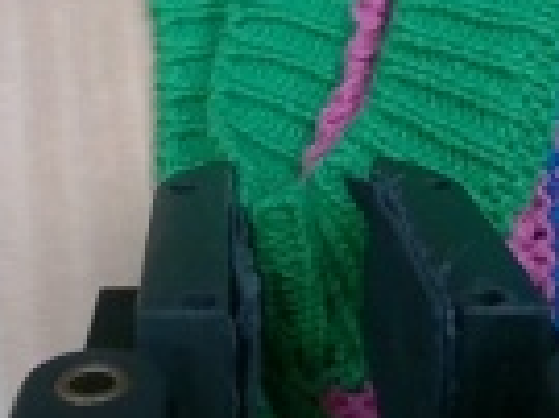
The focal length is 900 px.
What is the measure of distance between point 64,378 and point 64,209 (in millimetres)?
58

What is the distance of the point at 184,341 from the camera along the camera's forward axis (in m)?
0.071

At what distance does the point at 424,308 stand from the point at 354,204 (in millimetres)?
26

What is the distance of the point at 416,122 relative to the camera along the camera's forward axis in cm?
10.4

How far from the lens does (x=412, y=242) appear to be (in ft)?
0.272

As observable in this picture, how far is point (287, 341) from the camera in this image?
97 millimetres

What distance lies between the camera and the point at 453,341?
2.84 inches

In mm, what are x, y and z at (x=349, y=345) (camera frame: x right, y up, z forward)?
(7, -14, 97)

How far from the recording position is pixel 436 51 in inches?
4.22

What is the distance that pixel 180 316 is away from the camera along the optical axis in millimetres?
71

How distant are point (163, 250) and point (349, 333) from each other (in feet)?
0.085

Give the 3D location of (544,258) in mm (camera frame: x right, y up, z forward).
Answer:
(29, -5, 100)

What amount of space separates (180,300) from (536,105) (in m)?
0.053

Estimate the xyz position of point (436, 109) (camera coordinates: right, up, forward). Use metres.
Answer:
(0.018, 0.012, 0.106)

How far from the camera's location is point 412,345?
80 mm

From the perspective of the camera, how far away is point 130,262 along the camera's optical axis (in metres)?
0.121
